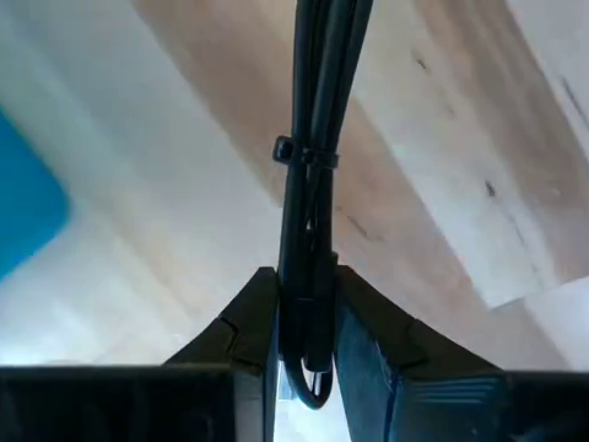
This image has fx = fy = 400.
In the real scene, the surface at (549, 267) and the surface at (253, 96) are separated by 0.11 m, point to point.
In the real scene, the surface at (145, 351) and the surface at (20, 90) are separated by 0.13 m, point to point.
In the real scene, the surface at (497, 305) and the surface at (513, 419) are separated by 0.12 m, point to point.
